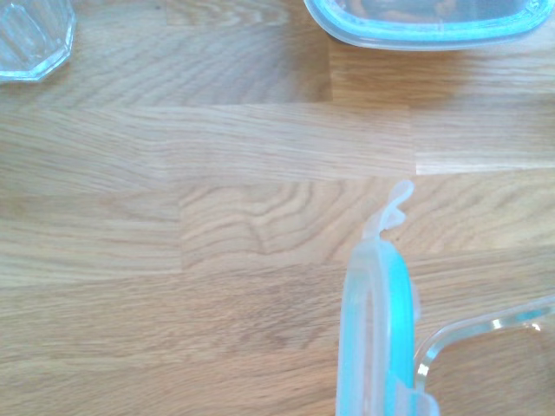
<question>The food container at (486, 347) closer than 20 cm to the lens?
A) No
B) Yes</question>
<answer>A</answer>
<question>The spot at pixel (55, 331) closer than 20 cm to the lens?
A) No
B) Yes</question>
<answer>A</answer>
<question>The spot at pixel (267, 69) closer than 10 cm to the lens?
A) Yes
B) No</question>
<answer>B</answer>
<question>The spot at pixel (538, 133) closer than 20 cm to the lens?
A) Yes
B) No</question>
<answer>B</answer>
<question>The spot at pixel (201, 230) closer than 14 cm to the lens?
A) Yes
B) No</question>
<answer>B</answer>
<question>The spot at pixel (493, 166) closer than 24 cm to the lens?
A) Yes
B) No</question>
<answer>B</answer>
